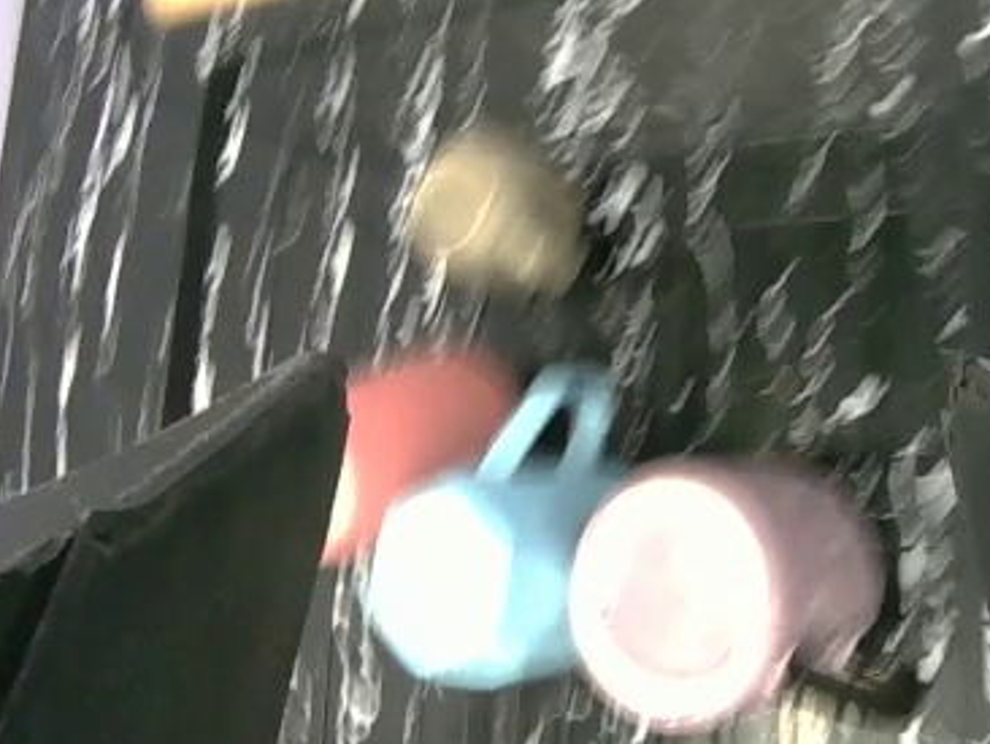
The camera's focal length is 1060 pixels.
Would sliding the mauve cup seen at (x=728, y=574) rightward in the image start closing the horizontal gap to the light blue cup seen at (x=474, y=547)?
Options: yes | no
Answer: no
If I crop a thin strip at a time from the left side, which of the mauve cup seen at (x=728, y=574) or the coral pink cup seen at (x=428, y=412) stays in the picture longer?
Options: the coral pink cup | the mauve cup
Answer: the mauve cup
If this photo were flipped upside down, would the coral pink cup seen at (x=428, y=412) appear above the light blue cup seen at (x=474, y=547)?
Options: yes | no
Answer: no
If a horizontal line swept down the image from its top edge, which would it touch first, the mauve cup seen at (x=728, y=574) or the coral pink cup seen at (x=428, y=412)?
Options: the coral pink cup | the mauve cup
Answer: the coral pink cup
